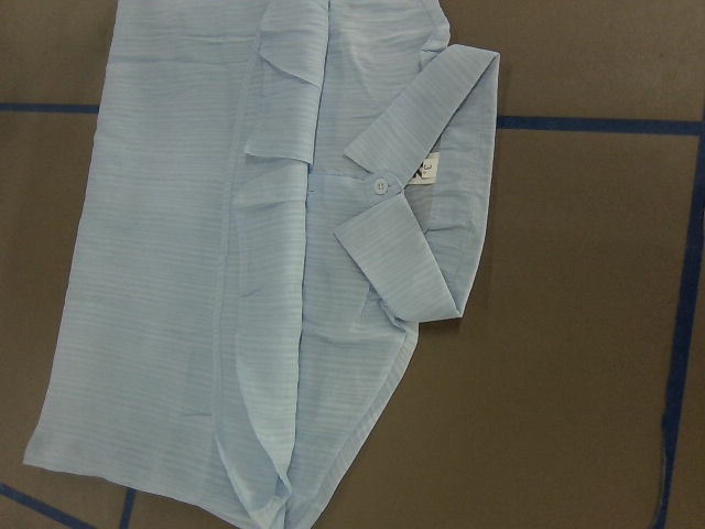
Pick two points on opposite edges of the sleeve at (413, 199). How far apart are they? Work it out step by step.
Real span: about 20.1 cm
Edge pixels: (399, 318), (430, 61)
Span in pixels = sqrt((430 - 399)^2 + (318 - 61)^2) = 259 px
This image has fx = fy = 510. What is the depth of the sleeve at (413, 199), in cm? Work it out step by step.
Depth = focal length * real span / span in pixels = 510 * 20.1 / 259 = 39.6 cm
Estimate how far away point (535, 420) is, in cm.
33.7
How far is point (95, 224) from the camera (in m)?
0.497
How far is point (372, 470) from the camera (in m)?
0.370
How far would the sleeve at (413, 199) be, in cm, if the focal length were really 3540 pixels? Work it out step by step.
Depth = focal length * real span / span in pixels = 3540 * 20.1 / 259 = 274.7 cm
